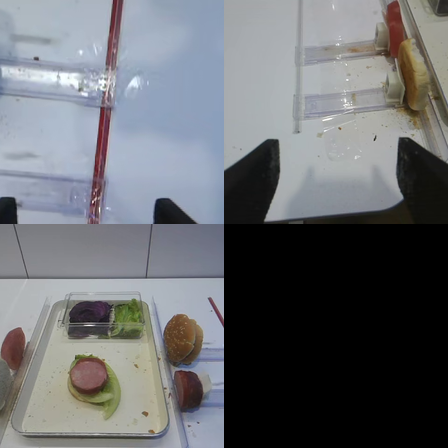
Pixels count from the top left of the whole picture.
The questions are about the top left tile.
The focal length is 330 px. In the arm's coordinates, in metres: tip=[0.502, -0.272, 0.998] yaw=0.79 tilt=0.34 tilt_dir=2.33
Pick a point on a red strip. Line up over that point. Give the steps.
Red strip: at (102, 136)
Spot straight below the gripper: (82, 159)
Offset right in the image ~ 0.019 m
Offset up in the image ~ 0.022 m
Image right, in the arm's axes = (cos(yaw), sin(yaw)) = (cos(0.79), sin(0.79)) = (0.704, 0.710)
Image up, in the arm's axes = (-sin(yaw), cos(yaw)) = (-0.710, 0.704)
Move = offset right * image right + offset up * image up = 0.019 * (0.704, 0.710) + 0.022 * (-0.710, 0.704) = (-0.002, 0.029) m
Target = tip + move = (0.502, -0.272) + (-0.002, 0.029) = (0.500, -0.243) m
Distance to move = sqrt((-0.002)**2 + 0.029**2) = 0.029 m
Lined up before moving (within 0.02 m)? 0.029 >= 0.02, so no
